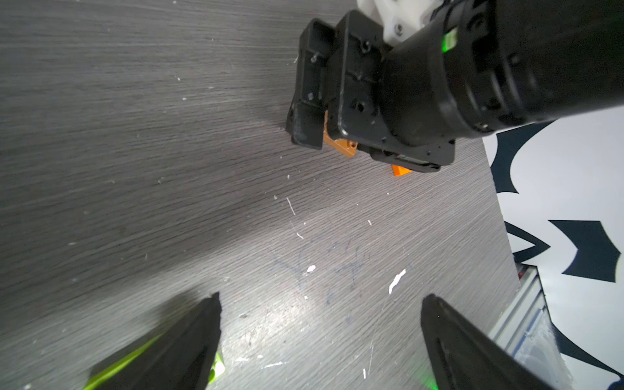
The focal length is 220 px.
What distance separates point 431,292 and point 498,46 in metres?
0.277

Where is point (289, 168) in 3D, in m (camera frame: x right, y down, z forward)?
(-0.024, -0.017, 0.197)

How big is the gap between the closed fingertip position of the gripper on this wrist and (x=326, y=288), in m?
0.114

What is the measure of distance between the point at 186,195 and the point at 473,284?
386 millimetres

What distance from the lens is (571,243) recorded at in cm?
38.3

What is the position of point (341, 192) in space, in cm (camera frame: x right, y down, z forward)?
(2.6, 0.4, 22.3)

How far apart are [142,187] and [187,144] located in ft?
0.130

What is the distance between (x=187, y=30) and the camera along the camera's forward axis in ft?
0.553

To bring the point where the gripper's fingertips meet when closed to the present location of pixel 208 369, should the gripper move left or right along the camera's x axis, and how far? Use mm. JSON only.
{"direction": "left", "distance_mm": 43}

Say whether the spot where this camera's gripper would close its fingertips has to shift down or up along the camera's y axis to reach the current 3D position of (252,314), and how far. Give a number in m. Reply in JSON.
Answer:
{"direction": "down", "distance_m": 0.042}

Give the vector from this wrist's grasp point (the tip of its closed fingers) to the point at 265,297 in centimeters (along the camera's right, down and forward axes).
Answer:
(-4.1, 3.1, 8.0)

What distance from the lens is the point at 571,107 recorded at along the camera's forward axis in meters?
0.066

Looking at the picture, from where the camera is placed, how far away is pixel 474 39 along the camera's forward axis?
7.1 cm

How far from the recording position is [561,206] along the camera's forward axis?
379 millimetres

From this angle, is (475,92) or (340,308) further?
(340,308)

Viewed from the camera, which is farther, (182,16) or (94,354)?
(182,16)

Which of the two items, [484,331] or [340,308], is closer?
[340,308]

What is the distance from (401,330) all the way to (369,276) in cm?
7.3

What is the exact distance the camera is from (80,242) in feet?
0.420

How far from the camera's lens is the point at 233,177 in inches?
6.84

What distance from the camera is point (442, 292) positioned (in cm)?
28.4

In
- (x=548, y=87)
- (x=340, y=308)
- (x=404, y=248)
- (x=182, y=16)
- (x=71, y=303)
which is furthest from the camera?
(x=404, y=248)

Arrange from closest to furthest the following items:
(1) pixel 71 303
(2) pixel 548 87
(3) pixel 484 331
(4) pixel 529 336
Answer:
1. (2) pixel 548 87
2. (1) pixel 71 303
3. (3) pixel 484 331
4. (4) pixel 529 336

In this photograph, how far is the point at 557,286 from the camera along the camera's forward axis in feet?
1.367

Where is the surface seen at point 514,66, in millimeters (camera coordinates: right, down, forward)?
(60, -35, 66)

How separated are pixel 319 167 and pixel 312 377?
0.568ft

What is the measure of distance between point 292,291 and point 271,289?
1.9 cm
